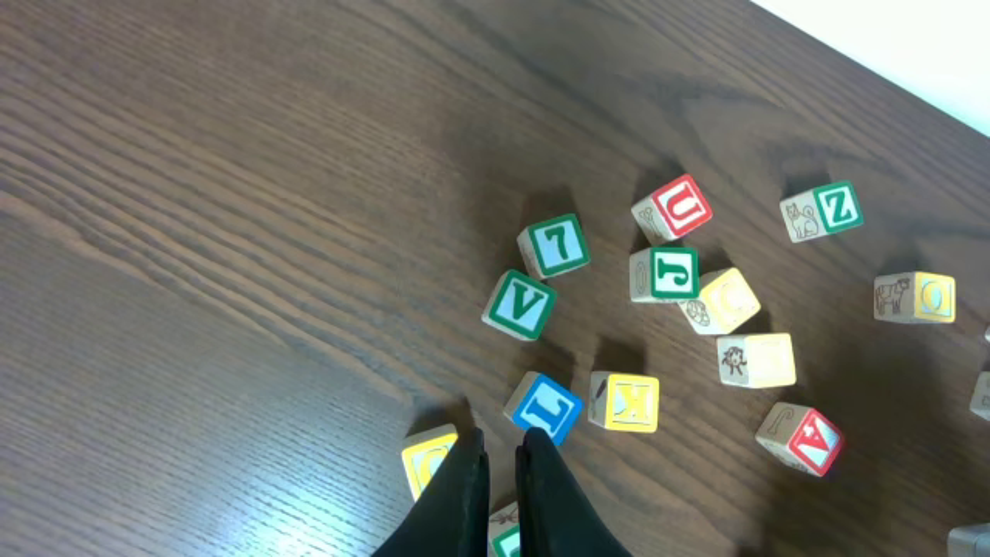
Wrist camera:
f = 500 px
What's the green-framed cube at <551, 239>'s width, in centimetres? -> 3.6 centimetres.
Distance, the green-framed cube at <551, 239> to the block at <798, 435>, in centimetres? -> 18.4 centimetres.
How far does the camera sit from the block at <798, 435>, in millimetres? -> 290 millimetres.
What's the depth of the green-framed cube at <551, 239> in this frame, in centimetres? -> 28.0 centimetres.
